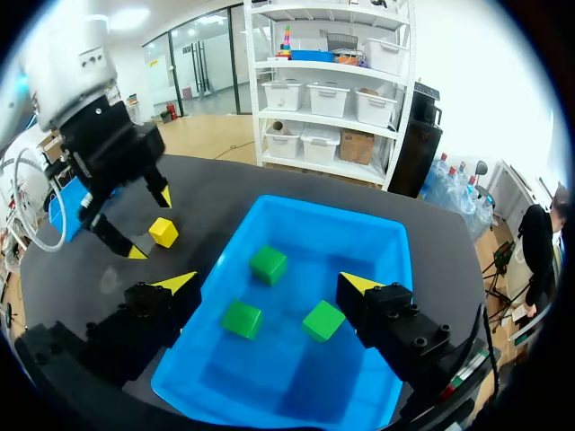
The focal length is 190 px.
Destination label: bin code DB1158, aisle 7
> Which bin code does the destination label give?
DB1158
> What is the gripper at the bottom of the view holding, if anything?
Nothing, it's open
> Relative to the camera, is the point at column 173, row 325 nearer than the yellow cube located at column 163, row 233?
yep
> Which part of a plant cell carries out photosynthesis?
The chloroplast
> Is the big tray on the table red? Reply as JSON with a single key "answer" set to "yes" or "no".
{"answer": "no"}
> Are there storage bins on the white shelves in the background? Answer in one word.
Yes
